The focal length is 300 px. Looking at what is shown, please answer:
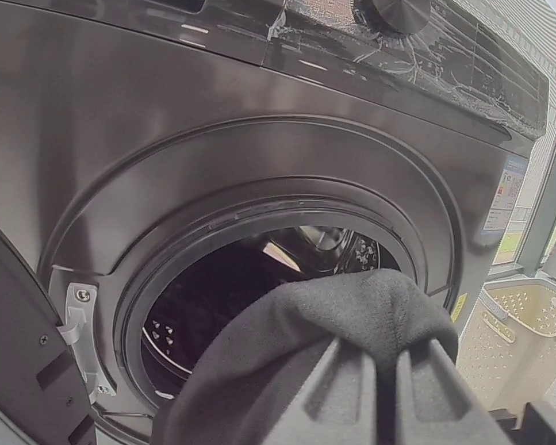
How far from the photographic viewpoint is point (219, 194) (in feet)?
0.724

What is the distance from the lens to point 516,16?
816 mm

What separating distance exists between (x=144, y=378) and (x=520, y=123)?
18.72 inches

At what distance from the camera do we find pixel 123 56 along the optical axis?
0.159 m

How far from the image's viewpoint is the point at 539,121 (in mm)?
261

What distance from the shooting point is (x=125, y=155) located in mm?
188

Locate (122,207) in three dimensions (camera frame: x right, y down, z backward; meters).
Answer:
(-0.106, -0.006, -0.204)

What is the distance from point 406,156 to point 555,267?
215.5 cm

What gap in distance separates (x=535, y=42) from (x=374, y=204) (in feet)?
5.079

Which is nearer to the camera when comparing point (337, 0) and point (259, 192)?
point (337, 0)

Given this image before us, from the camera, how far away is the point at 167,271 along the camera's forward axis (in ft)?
0.764

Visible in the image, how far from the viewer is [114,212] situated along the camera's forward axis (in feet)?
0.671

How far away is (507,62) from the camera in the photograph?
0.222m

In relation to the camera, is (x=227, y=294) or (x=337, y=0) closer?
(x=337, y=0)

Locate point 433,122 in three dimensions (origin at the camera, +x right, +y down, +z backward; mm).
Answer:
(133, -85, -226)

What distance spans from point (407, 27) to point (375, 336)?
207 millimetres

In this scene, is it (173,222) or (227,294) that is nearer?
(173,222)
